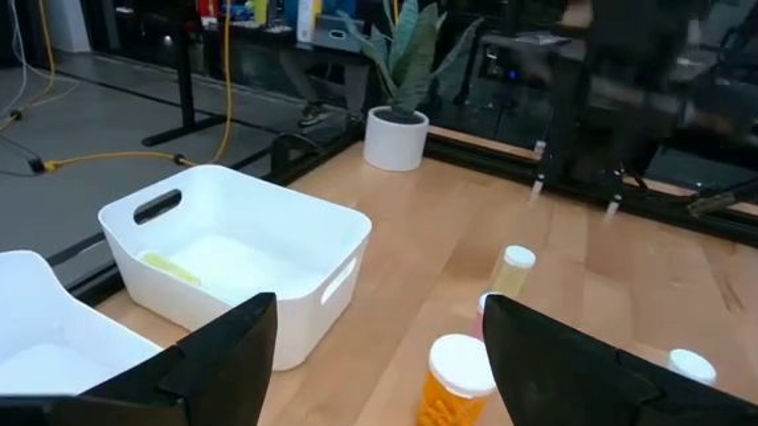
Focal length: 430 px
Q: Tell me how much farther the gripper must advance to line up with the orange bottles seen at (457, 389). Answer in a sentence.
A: In the gripper's forward direction, the gap from the tips to the orange bottles seen at (457, 389) measures 10.9 cm.
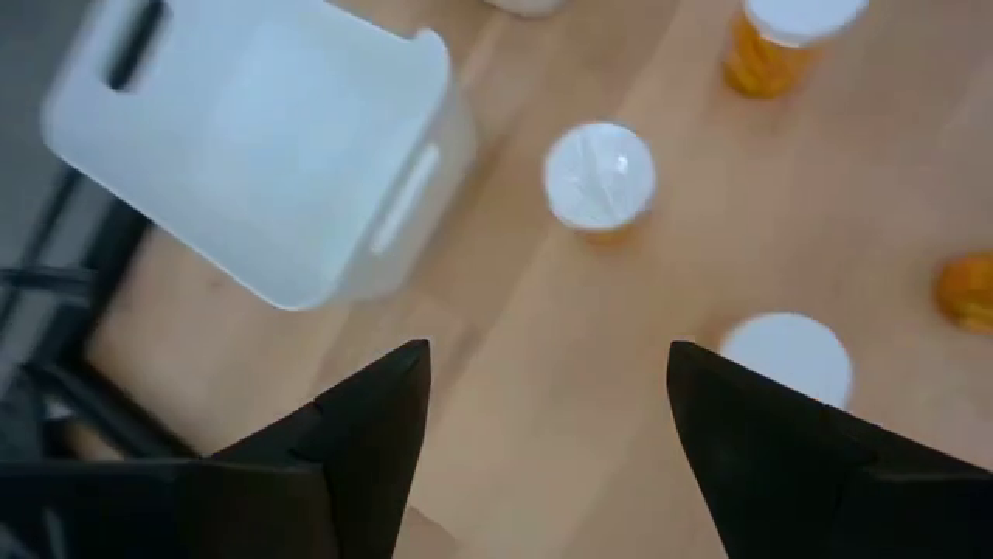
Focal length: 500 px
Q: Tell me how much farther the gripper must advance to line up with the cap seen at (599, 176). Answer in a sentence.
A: In the gripper's forward direction, the gap from the tips to the cap seen at (599, 176) measures 11.0 cm.
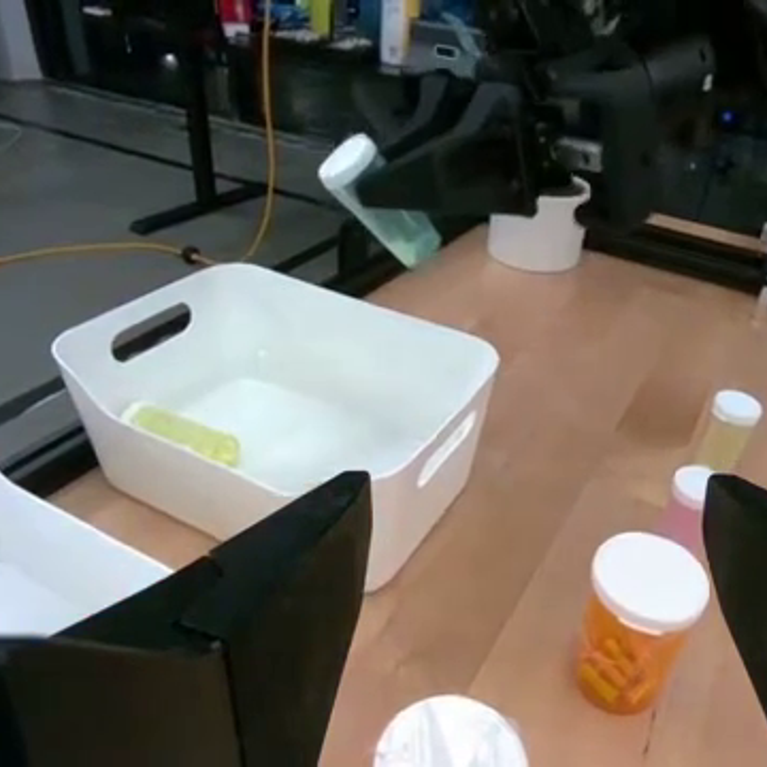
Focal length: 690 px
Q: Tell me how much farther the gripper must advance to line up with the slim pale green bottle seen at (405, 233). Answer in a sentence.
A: In the gripper's forward direction, the gap from the tips to the slim pale green bottle seen at (405, 233) measures 24.0 cm.
